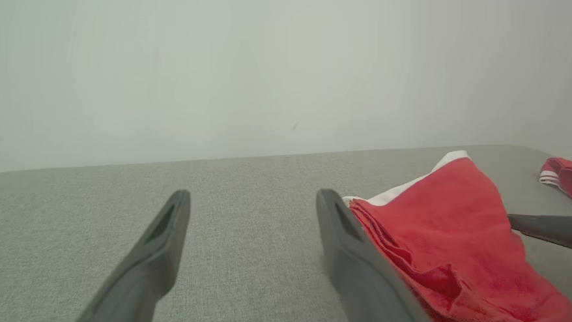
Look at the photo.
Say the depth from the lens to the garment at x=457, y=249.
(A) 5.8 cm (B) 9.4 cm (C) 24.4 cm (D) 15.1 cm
(C)
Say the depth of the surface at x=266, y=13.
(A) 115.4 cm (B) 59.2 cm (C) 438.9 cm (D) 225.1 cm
(B)
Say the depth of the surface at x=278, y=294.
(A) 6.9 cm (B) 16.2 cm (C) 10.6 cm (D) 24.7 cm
(D)
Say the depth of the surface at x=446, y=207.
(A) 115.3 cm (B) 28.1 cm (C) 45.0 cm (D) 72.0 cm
(B)
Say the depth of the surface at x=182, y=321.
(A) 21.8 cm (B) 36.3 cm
(A)
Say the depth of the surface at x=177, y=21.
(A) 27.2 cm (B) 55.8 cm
(B)
